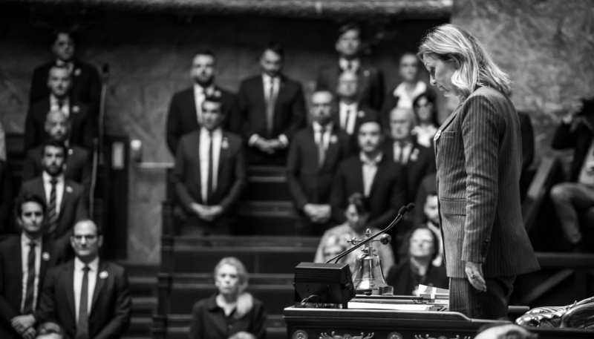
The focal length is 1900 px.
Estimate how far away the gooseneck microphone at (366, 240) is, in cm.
694.1
